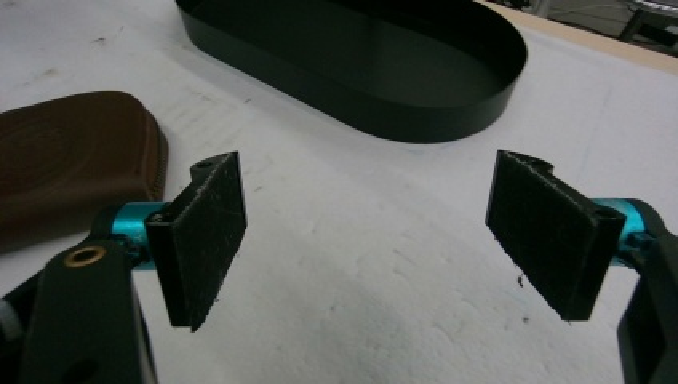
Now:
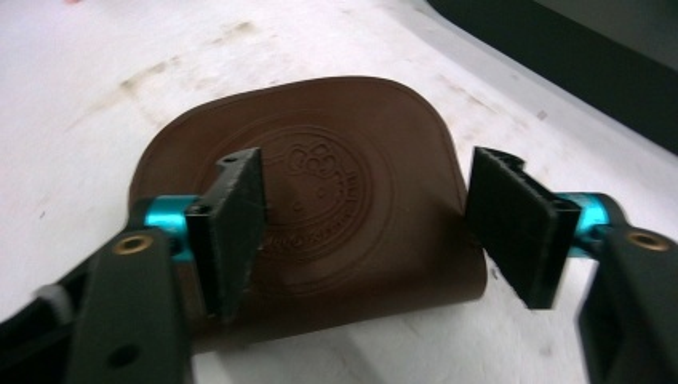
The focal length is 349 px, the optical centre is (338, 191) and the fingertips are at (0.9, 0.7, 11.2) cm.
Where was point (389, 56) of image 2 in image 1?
[154, 79]
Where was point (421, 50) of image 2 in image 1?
[179, 72]
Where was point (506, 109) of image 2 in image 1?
[225, 100]
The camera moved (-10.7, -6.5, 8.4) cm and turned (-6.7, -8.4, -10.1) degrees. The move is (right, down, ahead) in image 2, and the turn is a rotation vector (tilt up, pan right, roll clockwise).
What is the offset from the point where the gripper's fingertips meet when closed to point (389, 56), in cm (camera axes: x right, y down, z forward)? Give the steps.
In image 1: (154, 79)
Lens distortion: small
With the camera's turn undone = (154, 79) rotated by (6.7, 8.4, 10.1) degrees = (233, 14)
Shift in x = 233 - 389 = -156 px
Pixels from centre = 233 - 338 = -105 px
Depth = (focal length · move right - pixels from centre · move ahead) / shift = (349 · (-10.7) - (-105) · 8.4) / (-156) = (-3734.3 - (-882)) / (-156) = -2852.3 / (-156) = 18.3 cm
Right of the camera = (x - centre x) · depth / focal length = (389 - 338) · 18.3 / 349 = 2.7 cm
Down from the camera = (y - centre y) · depth / focal length = (56 - 191) · 18.3 / 349 = -7.1 cm
From the fingertips = (right, down, depth) - fingertips = (2.7, -7.1, 18.3) - (0.9, 0.7, 11.2) = (1.8, -7.8, 7.1) cm
Between the fingers? no
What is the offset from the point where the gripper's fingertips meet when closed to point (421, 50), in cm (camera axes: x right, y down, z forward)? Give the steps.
In image 1: (179, 72)
Lens distortion: small
With the camera's turn undone = (179, 72) rotated by (6.7, 8.4, 10.1) degrees = (257, 10)
Shift in x = 257 - 421 = -164 px
Pixels from centre = 257 - 338 = -81 px
Depth = (focal length · move right - pixels from centre · move ahead) / shift = (349 · (-10.7) - (-81) · 8.4) / (-164) = (-3734.3 - (-680.4)) / (-164) = -3053.9 / (-164) = 18.6 cm
Right of the camera = (x - centre x) · depth / focal length = (421 - 338) · 18.6 / 349 = 4.4 cm
Down from the camera = (y - centre y) · depth / focal length = (50 - 191) · 18.6 / 349 = -7.5 cm
From the fingertips = (right, down, depth) - fingertips = (4.4, -7.5, 18.6) - (0.9, 0.7, 11.2) = (3.5, -8.2, 7.4) cm
Between the fingers? no
